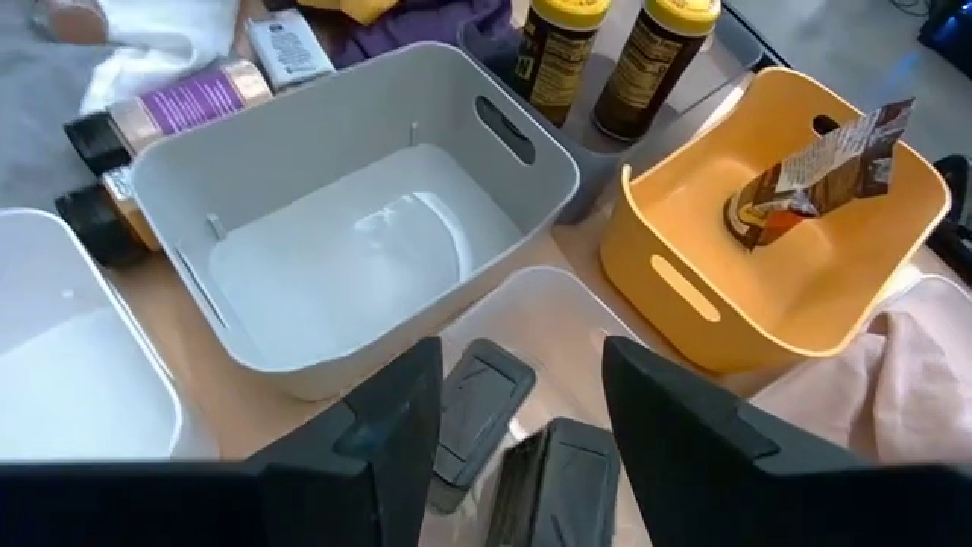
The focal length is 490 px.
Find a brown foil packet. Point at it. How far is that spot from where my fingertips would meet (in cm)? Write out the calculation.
Where the fingertips would meet: pixel (528, 356), depth ~ 10.9 cm
Brown foil packet: pixel (839, 172), depth ~ 29.1 cm
Forward = object depth - fingertip depth = 29.1 - 10.9 = 18.2 cm
Right of the fingertips ~ 20.4 cm
Down from the fingertips ~ -7.8 cm
Total distance = sqrt(forward**2 + right**2 + down**2) = sqrt(18.2**2 + 20.4**2 + (-7.8)**2) = 28.4 cm
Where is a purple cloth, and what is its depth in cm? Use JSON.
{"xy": [406, 25], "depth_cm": 39.7}
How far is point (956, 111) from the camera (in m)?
2.323
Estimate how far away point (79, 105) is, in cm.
31.5
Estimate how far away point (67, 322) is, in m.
0.264
